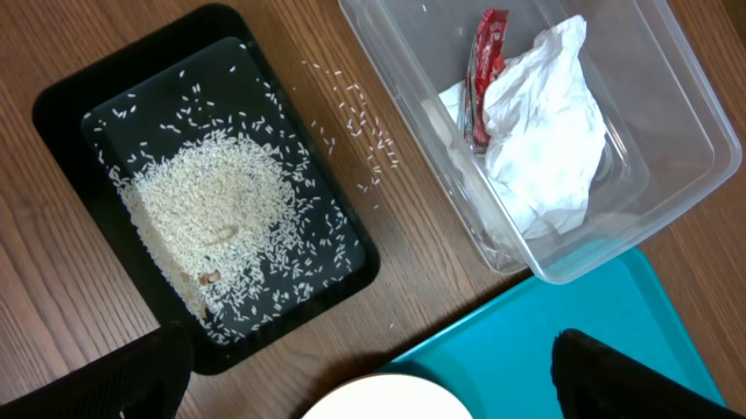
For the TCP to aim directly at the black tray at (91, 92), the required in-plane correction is 24.7cm to the left and 2.2cm up.
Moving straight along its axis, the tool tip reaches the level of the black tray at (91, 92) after 26.7cm.
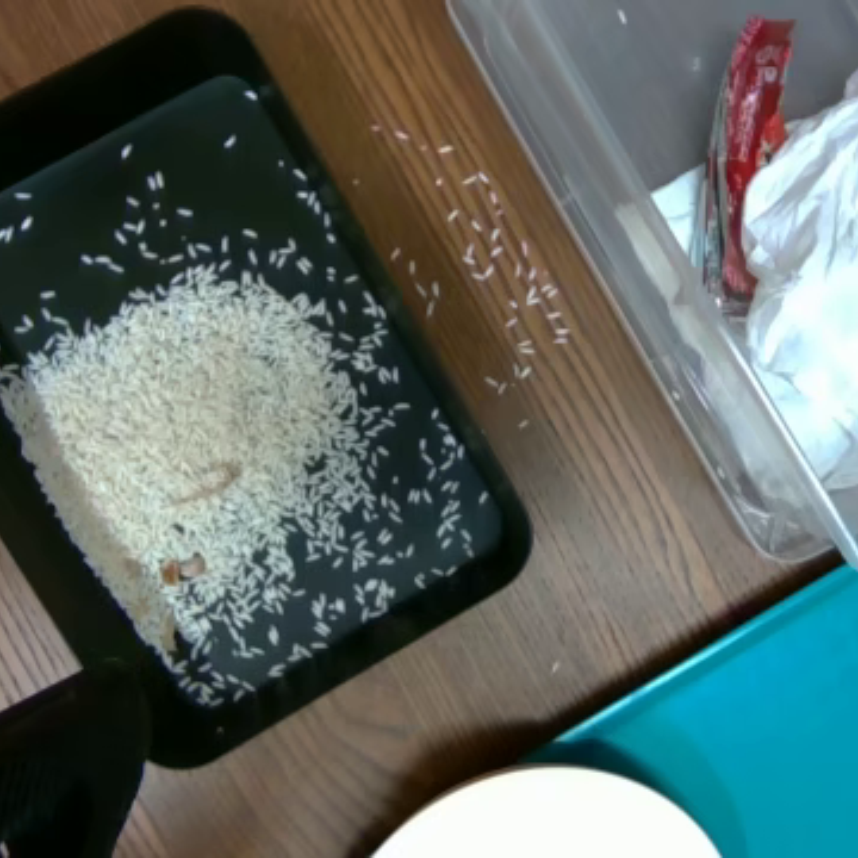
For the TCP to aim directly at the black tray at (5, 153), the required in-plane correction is 22.1cm to the left and 3.5cm up.
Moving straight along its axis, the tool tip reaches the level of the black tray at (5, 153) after 27.7cm.
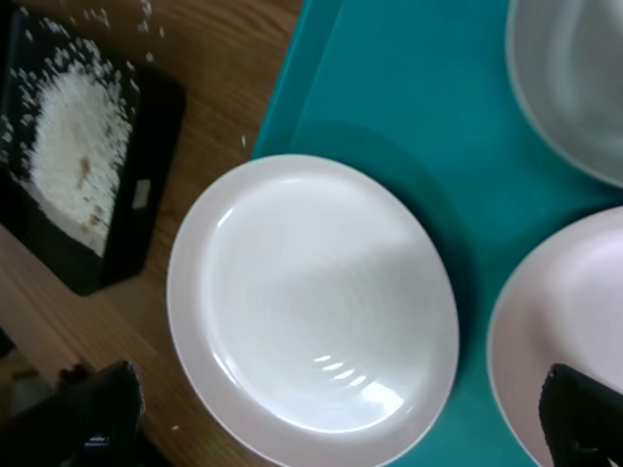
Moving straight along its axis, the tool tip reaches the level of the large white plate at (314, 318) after 14.3cm.
